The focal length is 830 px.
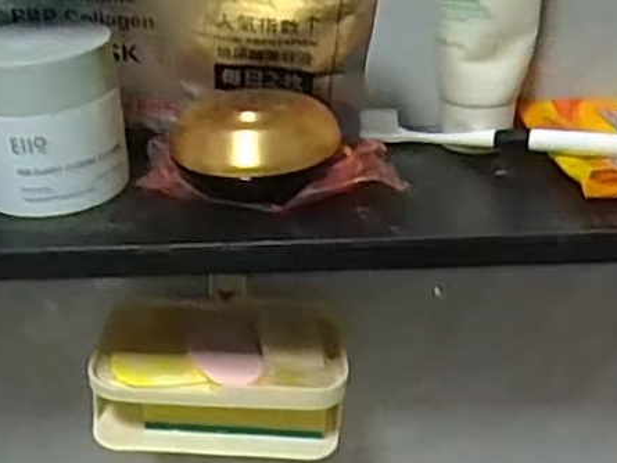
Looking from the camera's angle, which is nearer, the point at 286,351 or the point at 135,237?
the point at 135,237

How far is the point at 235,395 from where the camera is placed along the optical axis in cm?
42.3

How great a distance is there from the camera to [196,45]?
1.353 feet

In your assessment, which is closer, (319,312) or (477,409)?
(319,312)

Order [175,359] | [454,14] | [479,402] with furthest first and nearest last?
[479,402] → [175,359] → [454,14]

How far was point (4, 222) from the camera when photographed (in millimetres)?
378

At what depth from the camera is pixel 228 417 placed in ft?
1.458

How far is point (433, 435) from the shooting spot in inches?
22.46

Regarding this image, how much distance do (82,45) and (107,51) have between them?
0.013 m

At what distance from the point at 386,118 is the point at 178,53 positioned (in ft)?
0.370

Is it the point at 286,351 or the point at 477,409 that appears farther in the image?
the point at 477,409

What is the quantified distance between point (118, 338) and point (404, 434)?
222mm

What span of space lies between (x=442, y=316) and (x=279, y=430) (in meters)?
0.144

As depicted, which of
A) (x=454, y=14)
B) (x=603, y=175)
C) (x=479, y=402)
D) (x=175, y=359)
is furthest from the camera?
(x=479, y=402)

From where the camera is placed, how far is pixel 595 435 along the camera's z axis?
56.5cm

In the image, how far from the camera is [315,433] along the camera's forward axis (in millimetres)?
449

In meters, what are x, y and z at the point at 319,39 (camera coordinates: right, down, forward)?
(0.005, -0.094, 0.407)

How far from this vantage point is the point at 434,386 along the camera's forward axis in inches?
21.84

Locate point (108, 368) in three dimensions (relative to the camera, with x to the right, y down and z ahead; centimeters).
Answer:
(-10.6, 7.2, 43.3)

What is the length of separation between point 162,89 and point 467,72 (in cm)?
15.6

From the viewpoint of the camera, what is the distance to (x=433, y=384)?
554 mm

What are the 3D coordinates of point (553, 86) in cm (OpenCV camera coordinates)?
(13.1, -7.7, 44.9)

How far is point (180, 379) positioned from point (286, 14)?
0.192m
